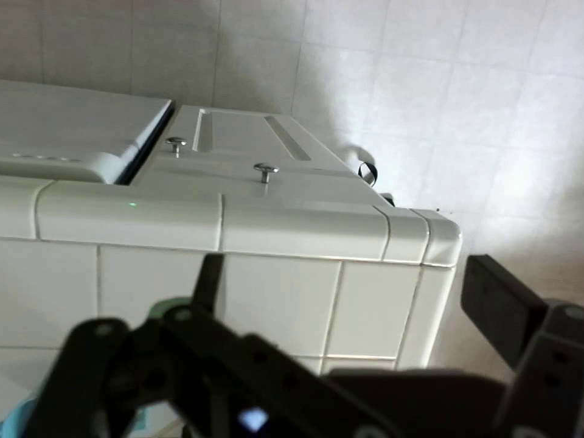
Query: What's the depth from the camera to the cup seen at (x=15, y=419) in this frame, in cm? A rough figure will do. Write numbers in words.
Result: thirty-seven centimetres
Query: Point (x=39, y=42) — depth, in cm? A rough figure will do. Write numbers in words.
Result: one hundred fifteen centimetres
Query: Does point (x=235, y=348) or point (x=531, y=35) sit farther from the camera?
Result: point (x=531, y=35)
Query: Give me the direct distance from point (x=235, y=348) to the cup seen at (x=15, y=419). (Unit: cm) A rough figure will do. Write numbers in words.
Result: thirty-eight centimetres
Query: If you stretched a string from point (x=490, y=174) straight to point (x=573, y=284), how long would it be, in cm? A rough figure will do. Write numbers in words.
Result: fifty-nine centimetres
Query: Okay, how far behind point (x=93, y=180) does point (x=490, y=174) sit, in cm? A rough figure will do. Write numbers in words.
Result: one hundred eight centimetres
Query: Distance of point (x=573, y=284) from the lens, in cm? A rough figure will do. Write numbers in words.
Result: one hundred seventy-three centimetres
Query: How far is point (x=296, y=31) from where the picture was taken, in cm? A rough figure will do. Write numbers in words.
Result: one hundred twenty-five centimetres
